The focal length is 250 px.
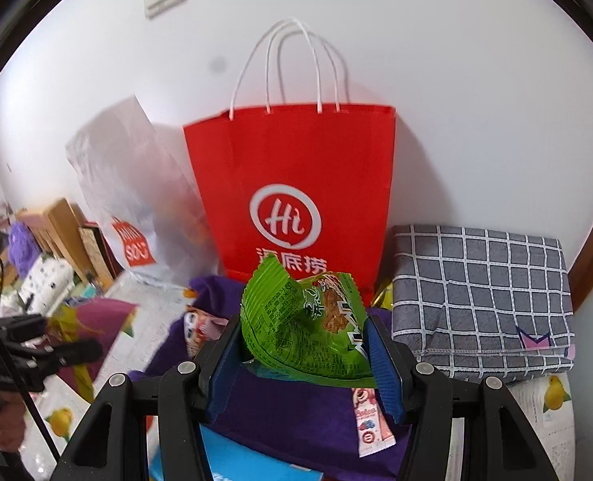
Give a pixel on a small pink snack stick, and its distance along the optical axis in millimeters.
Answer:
(371, 425), 186 millimeters

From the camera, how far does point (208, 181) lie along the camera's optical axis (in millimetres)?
276

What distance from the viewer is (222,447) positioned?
0.520 feet

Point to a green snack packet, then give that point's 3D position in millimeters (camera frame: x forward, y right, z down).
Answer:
(301, 328), at (97, 2, 36)

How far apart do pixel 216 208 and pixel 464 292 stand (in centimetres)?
34.8

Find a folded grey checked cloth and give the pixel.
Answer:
(482, 296)

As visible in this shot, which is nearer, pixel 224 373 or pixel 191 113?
pixel 224 373

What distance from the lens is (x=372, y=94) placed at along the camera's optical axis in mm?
265

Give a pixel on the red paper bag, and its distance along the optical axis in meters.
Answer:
(301, 176), 0.241 meters

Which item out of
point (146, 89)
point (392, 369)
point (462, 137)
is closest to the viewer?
point (392, 369)

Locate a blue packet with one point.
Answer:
(261,477)

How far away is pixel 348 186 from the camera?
236mm

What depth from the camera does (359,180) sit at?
228mm

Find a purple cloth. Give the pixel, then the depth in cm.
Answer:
(293, 421), 22.1 cm

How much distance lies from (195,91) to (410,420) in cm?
43.3

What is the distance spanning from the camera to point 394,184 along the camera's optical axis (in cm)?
33.2

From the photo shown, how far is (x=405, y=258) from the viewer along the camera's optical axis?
324 millimetres

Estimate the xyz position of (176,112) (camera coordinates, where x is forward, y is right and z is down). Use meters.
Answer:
(0.341, -0.203, -0.217)

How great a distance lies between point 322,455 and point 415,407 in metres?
0.212

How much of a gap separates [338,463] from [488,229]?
15.55 inches

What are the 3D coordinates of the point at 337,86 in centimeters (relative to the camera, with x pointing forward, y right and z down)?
(27.0, 5.0, -19.9)

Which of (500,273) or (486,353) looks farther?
(500,273)

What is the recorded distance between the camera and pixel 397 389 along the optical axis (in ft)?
0.213
